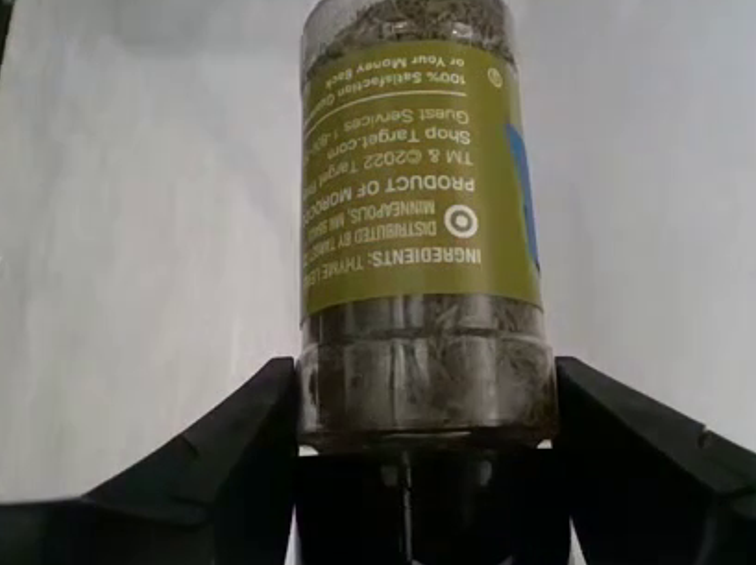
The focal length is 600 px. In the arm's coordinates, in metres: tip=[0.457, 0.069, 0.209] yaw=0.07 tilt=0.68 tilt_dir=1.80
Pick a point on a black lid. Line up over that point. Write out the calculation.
Black lid: pixel (429, 525)
Going straight down, the gripper lands at: (432, 383)
Error right in the picture ≈ -0.001 m
Error up in the picture ≈ -0.022 m
Picture right, in the arm's axes = (cos(yaw), sin(yaw)) = (cos(0.07), sin(0.07)) = (0.998, 0.070)
Picture up, in the arm's axes = (-sin(yaw), cos(yaw)) = (-0.070, 0.998)
Move = error right × picture right + error up × picture up = -0.001 × (0.998, 0.070) + (-0.022) × (-0.070, 0.998) = (0.001, -0.022) m
Target = tip + move = (0.457, 0.069) + (0.001, -0.022) = (0.458, 0.047) m
Length of the move = √(0.001² + (-0.022)²) = 0.022 m
Lined up to begin with (within 0.02 m)? 0.022 ≥ 0.02, so no
